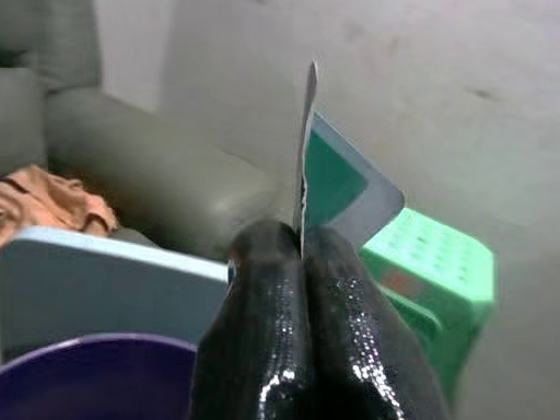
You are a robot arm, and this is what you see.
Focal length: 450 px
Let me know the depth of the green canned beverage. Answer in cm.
not found
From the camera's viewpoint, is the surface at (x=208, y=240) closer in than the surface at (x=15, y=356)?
nope
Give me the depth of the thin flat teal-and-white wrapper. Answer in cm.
10.8 cm
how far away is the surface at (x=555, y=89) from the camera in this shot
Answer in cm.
82.6 cm
